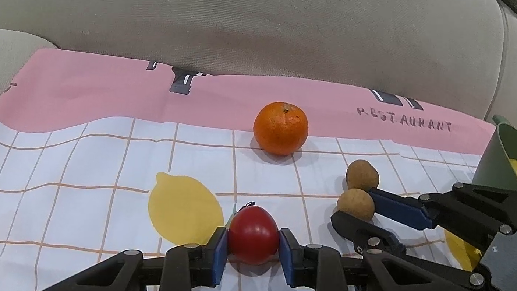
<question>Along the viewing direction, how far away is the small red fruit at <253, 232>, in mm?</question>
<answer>~135mm.</answer>
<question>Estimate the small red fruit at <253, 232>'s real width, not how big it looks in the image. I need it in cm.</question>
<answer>~3cm.</answer>
